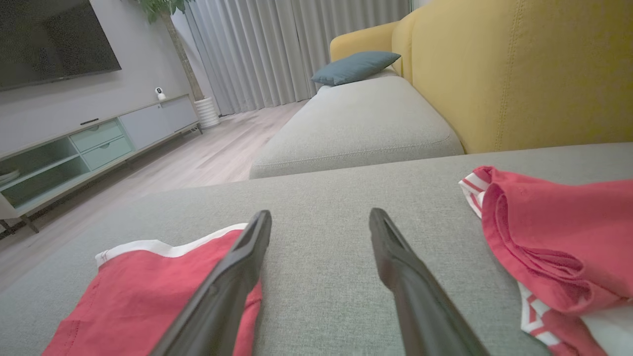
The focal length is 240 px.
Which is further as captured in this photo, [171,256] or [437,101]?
[437,101]

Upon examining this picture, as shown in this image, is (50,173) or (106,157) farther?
(106,157)

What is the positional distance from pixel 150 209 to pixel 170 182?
4.764ft

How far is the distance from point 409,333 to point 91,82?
3.118 meters

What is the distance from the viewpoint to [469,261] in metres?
0.195

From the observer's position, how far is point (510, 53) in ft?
1.293

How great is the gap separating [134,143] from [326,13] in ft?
9.007

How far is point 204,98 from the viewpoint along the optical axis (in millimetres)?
3372

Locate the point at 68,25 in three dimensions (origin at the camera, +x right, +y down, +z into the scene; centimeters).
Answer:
(-209.8, -145.7, 190.5)

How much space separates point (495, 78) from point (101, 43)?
124.36 inches

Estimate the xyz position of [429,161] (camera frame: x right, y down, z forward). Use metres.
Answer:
(0.178, -0.058, 0.386)

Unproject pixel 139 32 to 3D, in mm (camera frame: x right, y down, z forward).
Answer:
(-1967, -1839, 2606)

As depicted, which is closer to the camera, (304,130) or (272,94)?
(304,130)

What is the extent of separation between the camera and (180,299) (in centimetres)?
19.2

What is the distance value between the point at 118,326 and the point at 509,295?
29.0 centimetres

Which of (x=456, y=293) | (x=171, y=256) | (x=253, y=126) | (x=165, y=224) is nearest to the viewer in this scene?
(x=456, y=293)

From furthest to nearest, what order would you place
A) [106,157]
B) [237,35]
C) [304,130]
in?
[237,35]
[106,157]
[304,130]

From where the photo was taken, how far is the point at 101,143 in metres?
1.904

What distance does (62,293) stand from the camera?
0.287 metres

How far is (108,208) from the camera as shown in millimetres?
1549

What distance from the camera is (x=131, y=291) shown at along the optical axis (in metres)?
0.193

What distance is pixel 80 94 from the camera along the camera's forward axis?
2.032 meters

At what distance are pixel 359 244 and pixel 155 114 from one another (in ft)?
9.337
